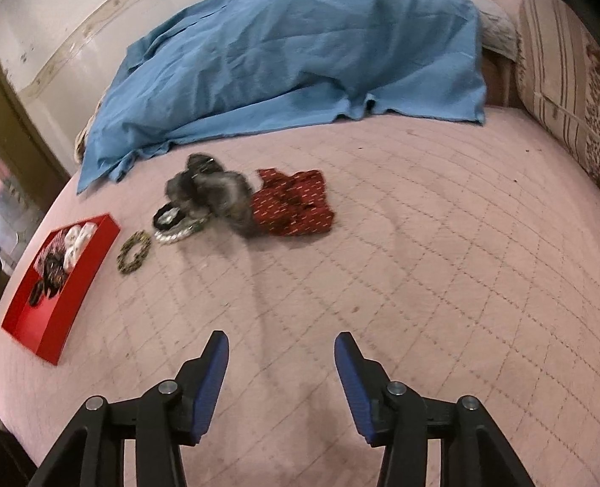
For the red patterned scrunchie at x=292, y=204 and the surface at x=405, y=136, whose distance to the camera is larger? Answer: the surface at x=405, y=136
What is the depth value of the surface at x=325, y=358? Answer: 6.6 inches
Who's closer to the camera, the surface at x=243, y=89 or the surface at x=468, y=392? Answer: the surface at x=468, y=392
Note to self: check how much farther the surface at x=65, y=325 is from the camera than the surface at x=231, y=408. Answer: 2.6 inches
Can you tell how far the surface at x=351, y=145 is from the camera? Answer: 13.4 inches
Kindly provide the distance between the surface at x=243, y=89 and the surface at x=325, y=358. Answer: 18.7 inches
